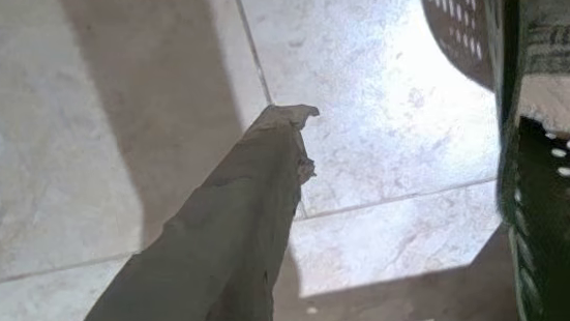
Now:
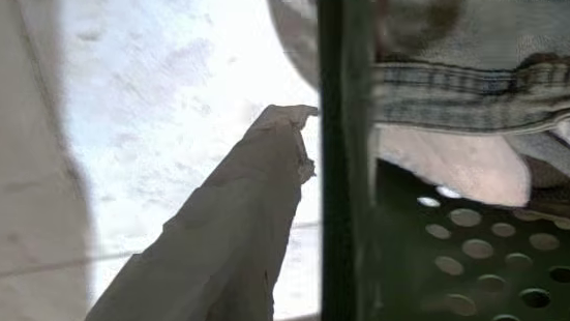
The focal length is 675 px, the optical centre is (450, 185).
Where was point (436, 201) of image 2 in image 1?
[564, 152]
